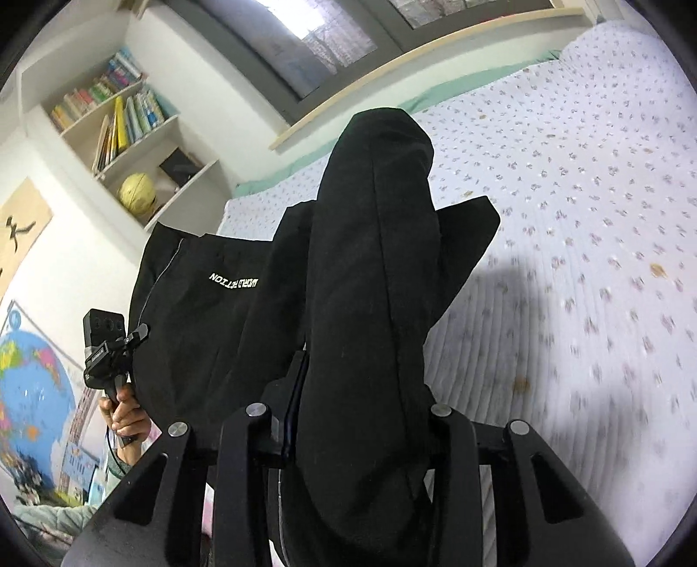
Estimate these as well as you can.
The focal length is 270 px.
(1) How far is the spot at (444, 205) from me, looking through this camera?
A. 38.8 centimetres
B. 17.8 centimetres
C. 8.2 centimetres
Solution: A
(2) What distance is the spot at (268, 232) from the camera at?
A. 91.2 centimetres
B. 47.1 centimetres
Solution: A
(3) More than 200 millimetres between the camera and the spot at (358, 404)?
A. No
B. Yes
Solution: A
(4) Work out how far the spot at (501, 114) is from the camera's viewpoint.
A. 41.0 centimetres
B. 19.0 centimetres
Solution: A
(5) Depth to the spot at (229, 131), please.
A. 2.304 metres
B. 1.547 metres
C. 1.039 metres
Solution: C
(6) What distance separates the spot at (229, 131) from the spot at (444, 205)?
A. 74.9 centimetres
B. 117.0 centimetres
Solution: B
